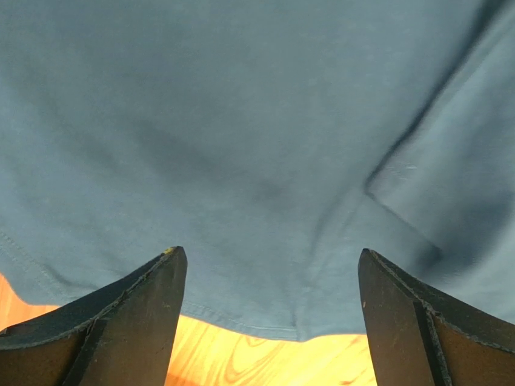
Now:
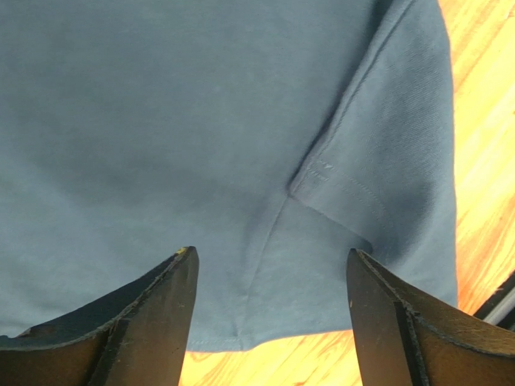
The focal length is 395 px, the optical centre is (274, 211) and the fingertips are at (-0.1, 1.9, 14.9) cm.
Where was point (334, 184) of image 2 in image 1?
[414, 186]
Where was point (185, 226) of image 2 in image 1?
[260, 213]
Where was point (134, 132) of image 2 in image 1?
[227, 118]
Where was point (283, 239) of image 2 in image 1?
[354, 235]
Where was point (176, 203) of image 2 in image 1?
[255, 191]
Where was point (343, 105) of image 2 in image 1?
[435, 108]
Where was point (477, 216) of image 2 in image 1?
out of view
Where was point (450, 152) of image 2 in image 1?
out of view
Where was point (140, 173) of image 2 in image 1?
[225, 158]
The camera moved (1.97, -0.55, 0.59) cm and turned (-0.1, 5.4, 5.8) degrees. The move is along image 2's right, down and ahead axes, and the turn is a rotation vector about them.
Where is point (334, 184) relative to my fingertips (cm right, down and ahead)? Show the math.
Match in image 1: (414, 186)
Lens distortion: small
With the camera's turn undone = (414, 186) rotated by (0.1, -5.4, -5.8) degrees = (370, 174)
Shift in x = 370 - 334 = 36 px
Pixels from centre = 370 - 274 = 96 px
Depth = (focal length · move right - pixels from centre · move ahead) / shift = (395 · 1.97 - 96 · 0.59) / 36 = (778.15 - 56.64) / 36 = 721.51 / 36 = 20.0 cm
Right of the camera = (x - centre x) · depth / focal length = (334 - 274) · 20.0 / 395 = 3.0 cm
Down from the camera = (y - centre y) · depth / focal length = (184 - 211) · 20.0 / 395 = -1.4 cm
From the fingertips = (right, down, depth) - fingertips = (3.0, -1.4, 20.0) - (-0.1, 1.9, 14.9) = (3.1, -3.3, 5.1) cm
Between the fingers? no
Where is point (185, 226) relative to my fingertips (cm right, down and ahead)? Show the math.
Match in image 1: (260, 213)
Lens distortion: small
With the camera's turn undone = (260, 213) rotated by (0.1, -5.4, -5.8) degrees = (223, 216)
Shift in x = 223 - 185 = 38 px
Pixels from centre = 223 - 274 = -51 px
Depth = (focal length · move right - pixels from centre · move ahead) / shift = (395 · 1.97 - (-51) · 0.59) / 38 = (778.15 - (-30.09)) / 38 = 808.24 / 38 = 21.3 cm
Right of the camera = (x - centre x) · depth / focal length = (185 - 274) · 21.3 / 395 = -4.8 cm
Down from the camera = (y - centre y) · depth / focal length = (226 - 211) · 21.3 / 395 = 0.8 cm
From the fingertips = (right, down, depth) - fingertips = (-4.8, 0.8, 21.3) - (-0.1, 1.9, 14.9) = (-4.7, -1.1, 6.4) cm
Between the fingers? no
